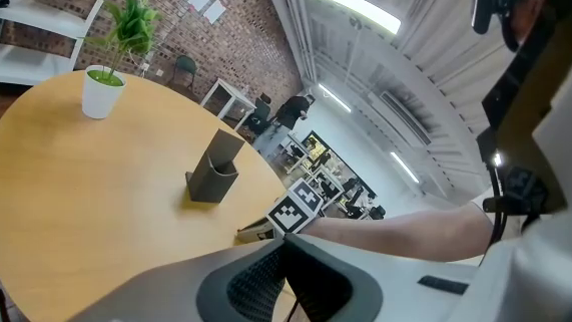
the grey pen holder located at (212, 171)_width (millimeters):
83
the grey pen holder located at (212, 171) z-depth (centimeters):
28
